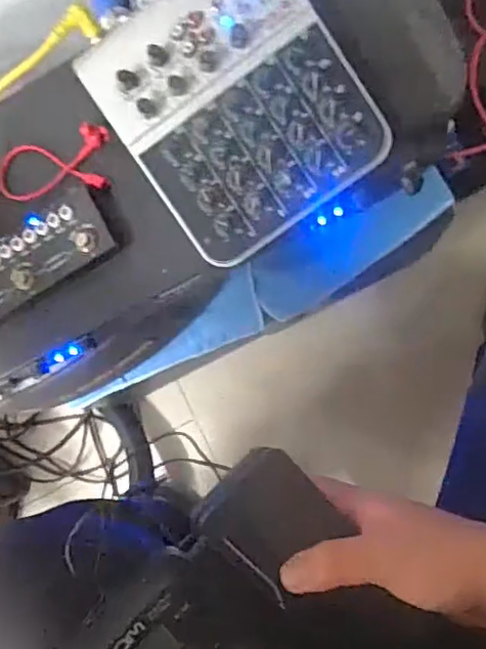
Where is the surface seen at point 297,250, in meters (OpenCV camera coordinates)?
(0.064, -0.086, 0.727)

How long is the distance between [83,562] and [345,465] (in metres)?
0.562

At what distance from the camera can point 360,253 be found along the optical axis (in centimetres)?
73.6

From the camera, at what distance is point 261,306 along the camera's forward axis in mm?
735

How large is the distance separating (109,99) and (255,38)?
0.113 meters

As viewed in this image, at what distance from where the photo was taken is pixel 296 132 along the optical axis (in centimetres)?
45.7

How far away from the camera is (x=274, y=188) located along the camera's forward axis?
0.462m

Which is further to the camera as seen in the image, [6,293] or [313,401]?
[313,401]

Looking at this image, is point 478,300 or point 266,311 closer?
point 266,311

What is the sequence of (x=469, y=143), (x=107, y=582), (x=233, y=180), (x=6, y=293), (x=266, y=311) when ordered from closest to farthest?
(x=107, y=582) < (x=233, y=180) < (x=6, y=293) < (x=266, y=311) < (x=469, y=143)

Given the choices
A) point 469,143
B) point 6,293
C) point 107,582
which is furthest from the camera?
point 469,143

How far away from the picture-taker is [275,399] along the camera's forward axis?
897 mm

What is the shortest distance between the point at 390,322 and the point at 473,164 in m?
0.243

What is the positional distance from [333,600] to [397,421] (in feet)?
1.877

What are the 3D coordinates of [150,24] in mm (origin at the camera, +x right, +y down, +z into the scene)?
(-66, -214, 457)

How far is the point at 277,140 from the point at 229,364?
507 mm

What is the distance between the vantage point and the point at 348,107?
17.89 inches

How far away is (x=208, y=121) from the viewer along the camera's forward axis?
459 mm

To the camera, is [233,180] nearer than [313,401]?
Yes

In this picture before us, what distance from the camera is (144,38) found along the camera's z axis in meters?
0.452

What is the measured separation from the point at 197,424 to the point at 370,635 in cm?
62.0

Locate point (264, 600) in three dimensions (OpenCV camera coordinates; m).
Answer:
(0.013, 0.165, 0.355)

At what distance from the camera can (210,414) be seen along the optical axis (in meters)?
0.943
